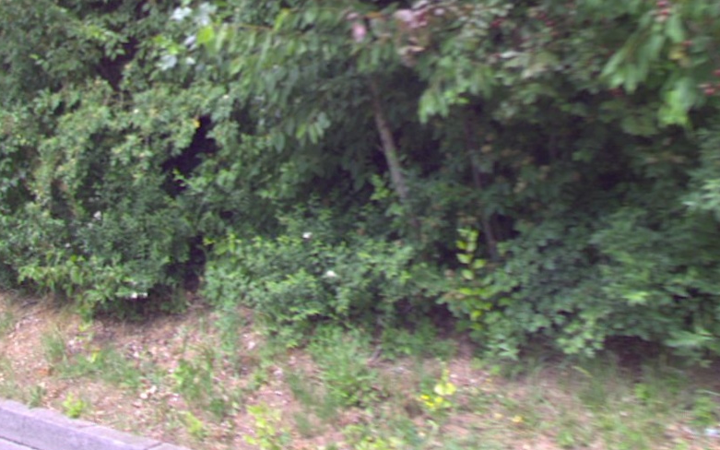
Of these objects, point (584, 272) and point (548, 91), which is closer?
point (548, 91)

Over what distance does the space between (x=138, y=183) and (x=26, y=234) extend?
99 centimetres

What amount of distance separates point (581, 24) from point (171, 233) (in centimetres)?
275

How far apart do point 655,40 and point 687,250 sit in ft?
2.91

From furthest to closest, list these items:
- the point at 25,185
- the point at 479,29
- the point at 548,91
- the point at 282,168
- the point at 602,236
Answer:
the point at 25,185
the point at 282,168
the point at 602,236
the point at 548,91
the point at 479,29

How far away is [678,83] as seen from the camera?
3.70 metres

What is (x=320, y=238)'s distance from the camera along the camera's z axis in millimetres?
4908

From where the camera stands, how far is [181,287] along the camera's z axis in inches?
230

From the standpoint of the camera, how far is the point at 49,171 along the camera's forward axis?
5.54 m

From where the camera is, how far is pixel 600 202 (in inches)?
173

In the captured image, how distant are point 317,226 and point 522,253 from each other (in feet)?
3.52

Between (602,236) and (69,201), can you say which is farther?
(69,201)

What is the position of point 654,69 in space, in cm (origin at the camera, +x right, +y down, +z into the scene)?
(101, -53, 334)

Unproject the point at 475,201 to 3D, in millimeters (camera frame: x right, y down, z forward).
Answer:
(542, -116, 4558)

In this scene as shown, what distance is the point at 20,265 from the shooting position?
5.89 metres

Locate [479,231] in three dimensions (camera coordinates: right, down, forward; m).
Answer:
(0.59, 0.03, 4.75)

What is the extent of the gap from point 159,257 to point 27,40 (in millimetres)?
1648

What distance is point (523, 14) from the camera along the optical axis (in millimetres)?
3706

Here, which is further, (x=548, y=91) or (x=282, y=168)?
(x=282, y=168)

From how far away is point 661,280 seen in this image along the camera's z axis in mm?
3907

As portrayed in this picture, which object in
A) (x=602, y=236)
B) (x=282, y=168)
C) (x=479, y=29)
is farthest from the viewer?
(x=282, y=168)

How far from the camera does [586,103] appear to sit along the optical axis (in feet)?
12.8

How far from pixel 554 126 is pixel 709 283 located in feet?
3.21
